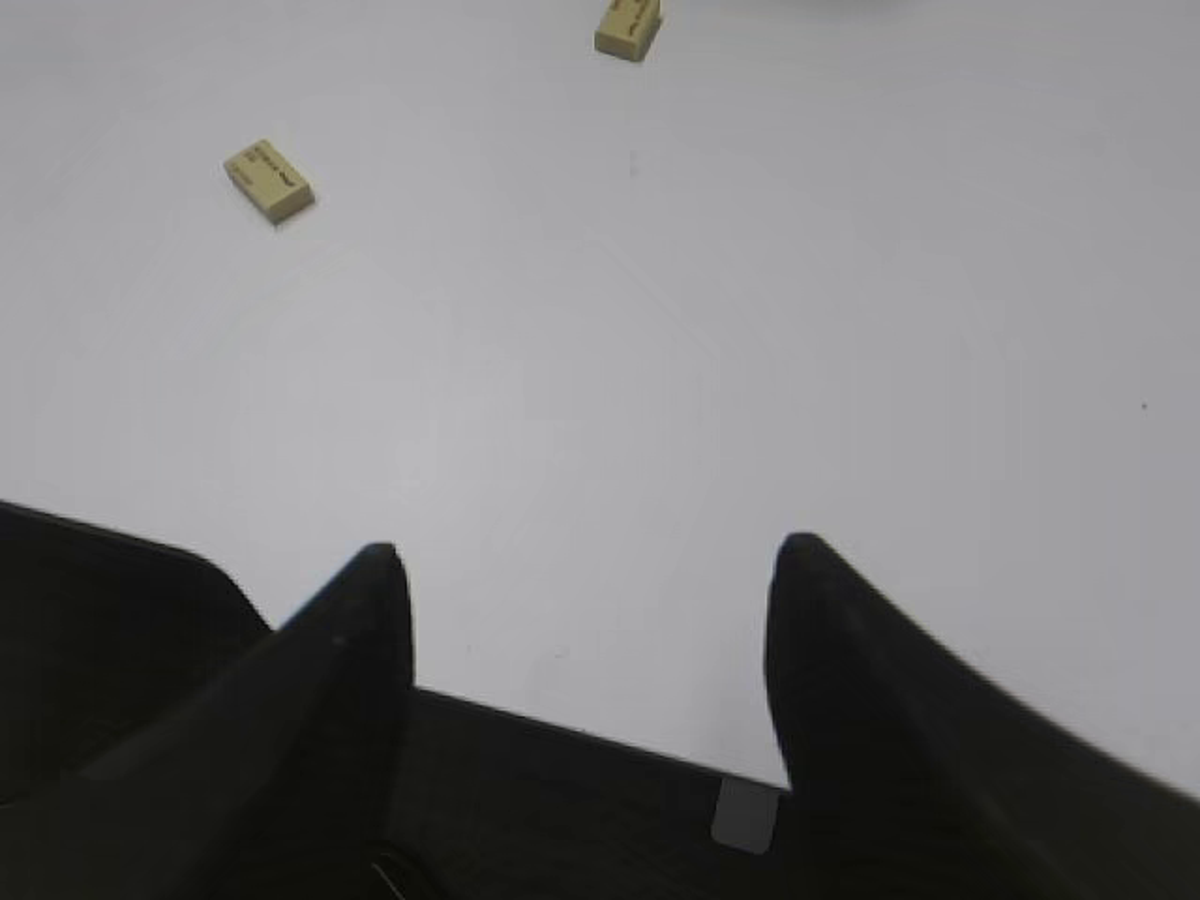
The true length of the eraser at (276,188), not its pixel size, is 1.4 inches.
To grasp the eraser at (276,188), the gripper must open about 0.9 inches.
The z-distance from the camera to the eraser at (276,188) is 14.8 inches.
